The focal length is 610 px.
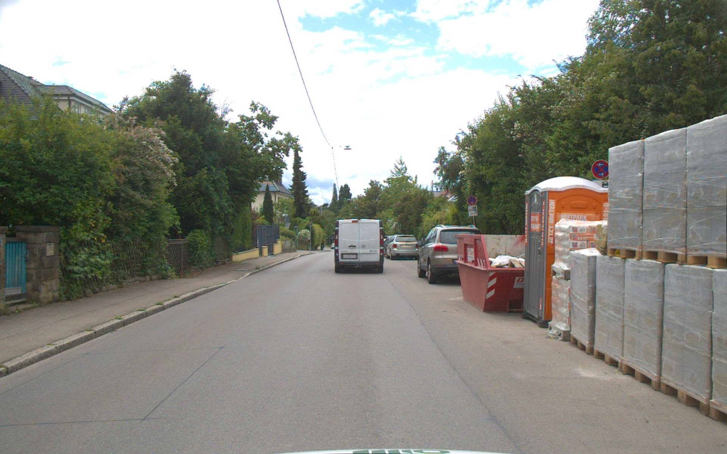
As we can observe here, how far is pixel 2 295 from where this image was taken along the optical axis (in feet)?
32.8

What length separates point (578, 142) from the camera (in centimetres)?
1571

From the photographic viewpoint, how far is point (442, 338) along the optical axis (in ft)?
28.6

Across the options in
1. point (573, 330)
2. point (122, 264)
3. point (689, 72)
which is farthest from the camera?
point (122, 264)

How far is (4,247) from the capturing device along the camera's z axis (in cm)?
1005

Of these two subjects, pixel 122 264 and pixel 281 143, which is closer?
pixel 122 264

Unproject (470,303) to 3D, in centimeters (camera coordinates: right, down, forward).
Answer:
(213, 162, 1294)

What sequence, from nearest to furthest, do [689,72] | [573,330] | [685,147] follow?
[685,147] → [573,330] → [689,72]

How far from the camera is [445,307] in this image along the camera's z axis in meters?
12.2

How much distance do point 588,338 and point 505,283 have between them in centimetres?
332

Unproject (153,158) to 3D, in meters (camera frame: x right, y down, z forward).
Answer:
(-5.66, -1.62, 16.05)

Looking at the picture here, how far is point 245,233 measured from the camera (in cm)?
3321

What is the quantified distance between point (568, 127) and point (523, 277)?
6.35 metres

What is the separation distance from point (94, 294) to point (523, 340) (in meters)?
9.61

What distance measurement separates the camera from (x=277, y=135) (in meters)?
27.7

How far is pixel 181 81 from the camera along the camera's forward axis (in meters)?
24.3

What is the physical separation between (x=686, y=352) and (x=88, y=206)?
37.2 feet

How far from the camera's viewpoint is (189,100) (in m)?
24.5

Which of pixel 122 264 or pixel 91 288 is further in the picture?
pixel 122 264

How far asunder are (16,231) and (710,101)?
1402 centimetres

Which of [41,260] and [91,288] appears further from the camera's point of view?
[91,288]

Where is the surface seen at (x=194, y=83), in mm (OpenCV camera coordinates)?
(-7103, -5436, 24810)

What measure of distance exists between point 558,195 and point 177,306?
821 centimetres
